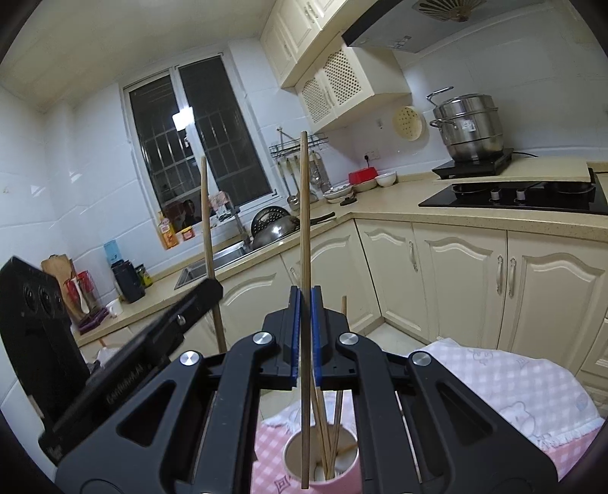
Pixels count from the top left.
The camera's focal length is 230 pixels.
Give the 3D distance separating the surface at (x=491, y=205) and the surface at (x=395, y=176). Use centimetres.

~100.8 cm

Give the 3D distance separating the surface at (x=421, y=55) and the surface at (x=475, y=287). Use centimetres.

~118.2 cm

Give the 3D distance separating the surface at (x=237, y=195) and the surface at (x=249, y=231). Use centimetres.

~30.1 cm

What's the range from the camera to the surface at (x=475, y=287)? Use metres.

About 0.649 m from the camera.

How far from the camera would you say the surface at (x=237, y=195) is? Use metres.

Somewhere near 1.635 m.

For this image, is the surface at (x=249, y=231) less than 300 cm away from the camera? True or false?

True

